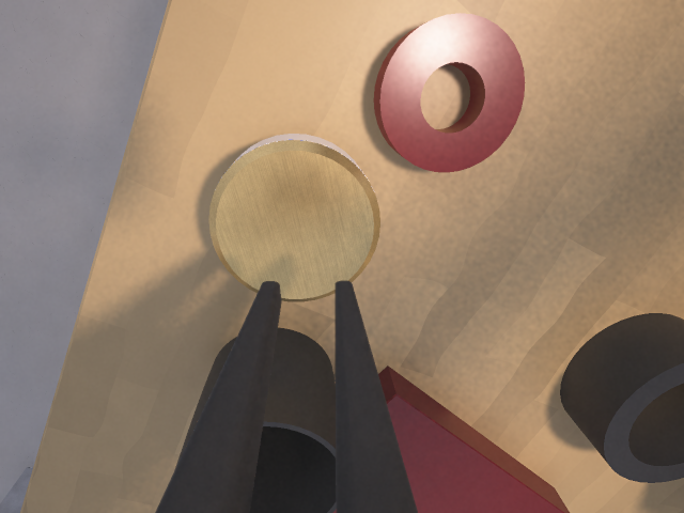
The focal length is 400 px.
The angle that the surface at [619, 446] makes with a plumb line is 90 deg.
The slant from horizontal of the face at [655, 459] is 90 deg.
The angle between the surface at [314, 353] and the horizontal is 87 deg.
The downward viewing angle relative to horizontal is 66 deg.
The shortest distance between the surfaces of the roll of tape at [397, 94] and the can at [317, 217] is 2.0cm.
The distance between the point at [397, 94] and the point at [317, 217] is 7.0cm.
